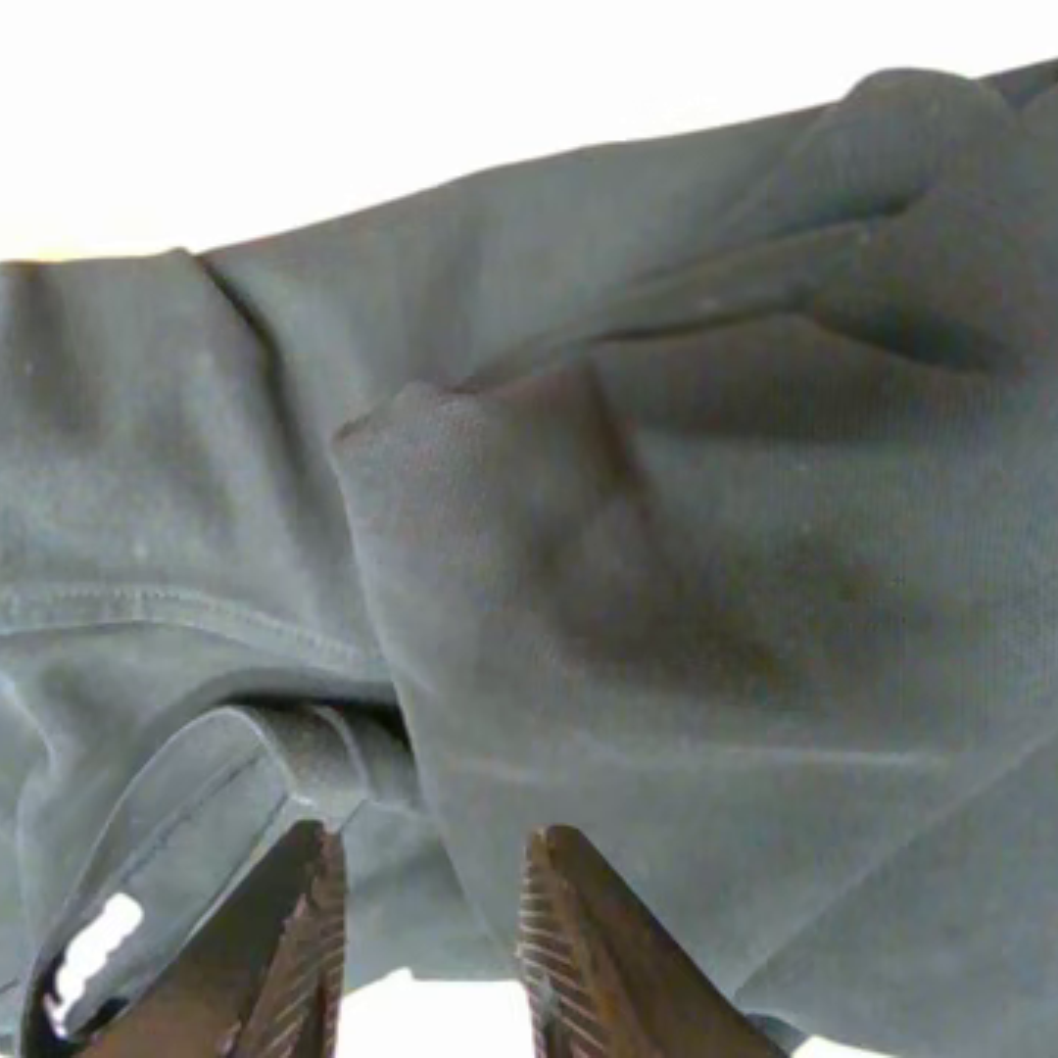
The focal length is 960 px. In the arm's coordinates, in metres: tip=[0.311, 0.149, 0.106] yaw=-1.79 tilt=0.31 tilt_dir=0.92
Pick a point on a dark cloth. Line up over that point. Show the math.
Dark cloth: at (683, 465)
Where the gripper would land: (532, 652)
Offset right in the picture ≈ 0.020 m
Offset up in the picture ≈ 0.027 m
Picture right, in the arm's axes = (cos(yaw), sin(yaw)) = (cos(-1.79), sin(-1.79)) = (-0.217, -0.976)
Picture up, in the arm's axes = (-sin(yaw), cos(yaw)) = (0.976, -0.217)
Move = offset right × picture right + offset up × picture up = 0.020 × (-0.217, -0.976) + 0.027 × (0.976, -0.217) = (0.022, -0.025) m
New position = tip + move = (0.311, 0.149) + (0.022, -0.025) = (0.333, 0.124) m
Distance to move = √(0.022² + (-0.025)²) = 0.033 m
Lined up before the move (within 0.02 m)? 0.033 ≥ 0.02, so no
